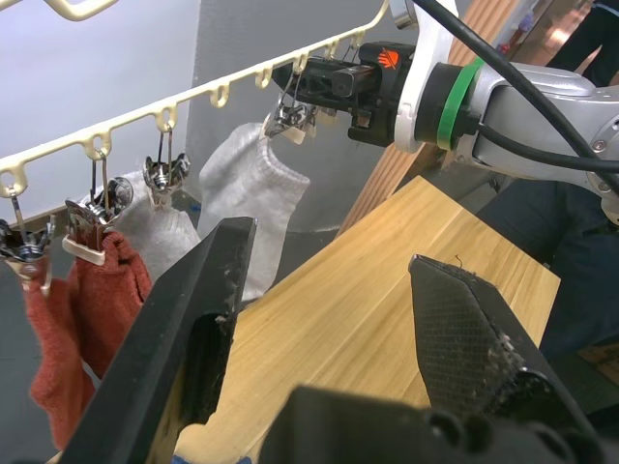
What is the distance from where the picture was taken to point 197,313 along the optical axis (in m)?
0.06

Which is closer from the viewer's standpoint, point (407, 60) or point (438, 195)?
point (407, 60)

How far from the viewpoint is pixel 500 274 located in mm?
486

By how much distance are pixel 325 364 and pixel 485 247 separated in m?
0.29

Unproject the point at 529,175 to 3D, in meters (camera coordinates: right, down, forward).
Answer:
(0.127, -0.033, 0.214)

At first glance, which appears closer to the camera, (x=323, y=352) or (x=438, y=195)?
(x=323, y=352)

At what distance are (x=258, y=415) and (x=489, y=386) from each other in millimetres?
284

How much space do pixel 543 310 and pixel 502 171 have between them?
341 millimetres

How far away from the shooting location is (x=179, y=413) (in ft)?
0.20

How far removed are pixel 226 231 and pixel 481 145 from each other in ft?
0.60

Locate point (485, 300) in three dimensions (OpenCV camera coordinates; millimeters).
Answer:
(35, 13, 74)

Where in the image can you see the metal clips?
(165, 178)

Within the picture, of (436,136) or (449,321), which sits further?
(436,136)

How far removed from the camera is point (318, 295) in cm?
41.0

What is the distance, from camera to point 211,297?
6.6 cm

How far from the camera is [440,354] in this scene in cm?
8.2

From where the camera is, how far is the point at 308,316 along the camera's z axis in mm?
390

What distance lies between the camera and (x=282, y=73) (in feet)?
0.73
